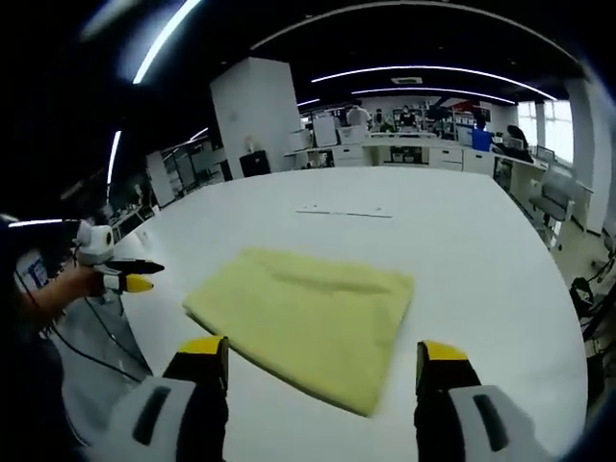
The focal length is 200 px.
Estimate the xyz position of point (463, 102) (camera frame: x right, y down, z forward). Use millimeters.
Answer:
(4651, -4657, 3993)

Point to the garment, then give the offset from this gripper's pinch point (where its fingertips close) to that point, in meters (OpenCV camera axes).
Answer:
[308, 314], offset (-0.026, 0.045, 0.164)

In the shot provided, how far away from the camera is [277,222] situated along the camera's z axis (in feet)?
1.950

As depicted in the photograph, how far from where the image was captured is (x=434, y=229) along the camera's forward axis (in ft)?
1.379

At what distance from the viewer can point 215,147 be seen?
2917mm

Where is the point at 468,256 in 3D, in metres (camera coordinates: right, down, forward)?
(0.292, 0.018, 0.319)

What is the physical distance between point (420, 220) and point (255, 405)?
50.3 cm

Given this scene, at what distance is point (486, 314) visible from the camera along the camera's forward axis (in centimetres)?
21.0

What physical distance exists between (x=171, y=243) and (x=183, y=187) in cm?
623.4

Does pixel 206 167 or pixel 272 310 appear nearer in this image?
pixel 272 310

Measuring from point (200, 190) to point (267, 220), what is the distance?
4.883 feet

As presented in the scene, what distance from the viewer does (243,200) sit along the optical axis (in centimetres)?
90.4

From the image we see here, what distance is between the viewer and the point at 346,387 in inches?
7.37

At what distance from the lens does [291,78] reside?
265.0 centimetres

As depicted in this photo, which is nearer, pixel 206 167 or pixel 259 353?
pixel 259 353

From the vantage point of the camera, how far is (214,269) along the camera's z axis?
44.3 cm

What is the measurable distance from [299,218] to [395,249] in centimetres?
31.1

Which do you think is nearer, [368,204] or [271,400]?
[271,400]
